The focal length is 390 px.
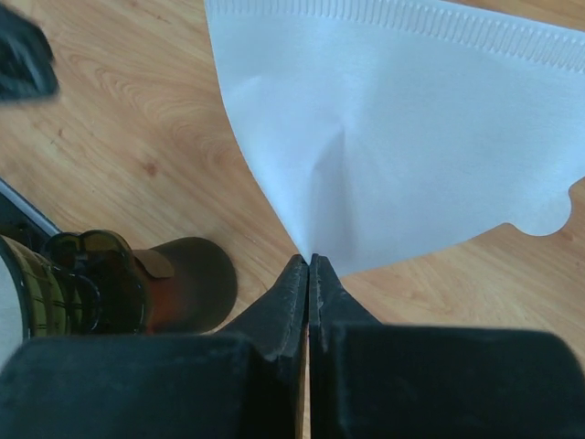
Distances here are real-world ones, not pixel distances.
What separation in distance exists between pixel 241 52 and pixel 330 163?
0.04 metres

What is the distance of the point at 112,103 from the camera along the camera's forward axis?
1.388ft

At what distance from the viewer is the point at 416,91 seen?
4.27 inches

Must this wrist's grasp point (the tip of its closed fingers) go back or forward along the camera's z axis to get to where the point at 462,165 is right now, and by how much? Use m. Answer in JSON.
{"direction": "back", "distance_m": 0.030}

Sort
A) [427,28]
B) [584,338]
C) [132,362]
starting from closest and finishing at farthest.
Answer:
[132,362] < [427,28] < [584,338]

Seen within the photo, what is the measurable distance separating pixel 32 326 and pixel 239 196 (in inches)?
8.72

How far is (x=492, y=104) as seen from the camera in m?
0.11

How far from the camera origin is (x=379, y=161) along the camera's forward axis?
0.412 feet

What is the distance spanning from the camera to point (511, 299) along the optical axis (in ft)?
0.95

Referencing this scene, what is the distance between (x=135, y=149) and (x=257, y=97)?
33.1cm

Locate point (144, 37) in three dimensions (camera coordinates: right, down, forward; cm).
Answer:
(-15.4, -19.0, 41.4)

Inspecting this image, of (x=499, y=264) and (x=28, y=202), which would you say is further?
(x=28, y=202)

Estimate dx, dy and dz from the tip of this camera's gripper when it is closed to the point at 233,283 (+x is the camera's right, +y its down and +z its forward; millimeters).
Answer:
(-53, 41, 210)

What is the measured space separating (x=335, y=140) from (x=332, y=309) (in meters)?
0.06

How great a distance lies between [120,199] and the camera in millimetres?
414

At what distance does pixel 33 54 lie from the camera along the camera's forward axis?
2.53 inches

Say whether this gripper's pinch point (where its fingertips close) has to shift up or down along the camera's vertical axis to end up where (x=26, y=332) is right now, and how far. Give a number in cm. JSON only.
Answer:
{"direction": "down", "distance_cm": 2.9}

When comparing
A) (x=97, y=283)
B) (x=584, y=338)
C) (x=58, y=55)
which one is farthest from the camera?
(x=58, y=55)

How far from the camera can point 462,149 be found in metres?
0.12

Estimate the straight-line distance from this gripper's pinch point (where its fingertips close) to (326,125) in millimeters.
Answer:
55

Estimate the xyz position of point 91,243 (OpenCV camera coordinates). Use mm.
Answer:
(-124, 15, 247)

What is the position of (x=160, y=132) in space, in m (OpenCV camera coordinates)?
(-0.133, -0.089, 0.402)

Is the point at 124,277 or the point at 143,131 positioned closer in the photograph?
the point at 124,277

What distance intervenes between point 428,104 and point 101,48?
435mm

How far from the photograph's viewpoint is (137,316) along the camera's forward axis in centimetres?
23.6

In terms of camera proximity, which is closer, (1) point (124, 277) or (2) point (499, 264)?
(1) point (124, 277)
